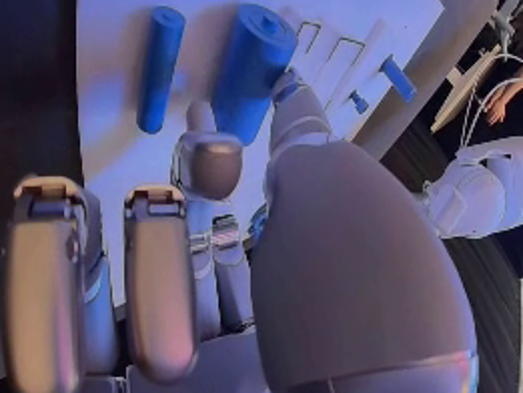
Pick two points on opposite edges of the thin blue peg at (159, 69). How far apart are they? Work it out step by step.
True size ≈ 5.0 cm
Opposite edges: (150, 133), (169, 8)
Size in the image = √((169 - 150)² + (133 - 8)²) = 126 px
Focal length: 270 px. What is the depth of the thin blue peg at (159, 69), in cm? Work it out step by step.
Depth = focal length · true size / size in the image = 270 · 5.0 / 126 = 10.7 cm
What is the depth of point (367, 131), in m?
0.45
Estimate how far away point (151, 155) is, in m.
0.16
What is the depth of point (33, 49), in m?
0.08
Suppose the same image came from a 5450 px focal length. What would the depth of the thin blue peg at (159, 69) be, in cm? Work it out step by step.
Depth = focal length · true size / size in the image = 5450 · 5.0 / 126 = 216.3 cm
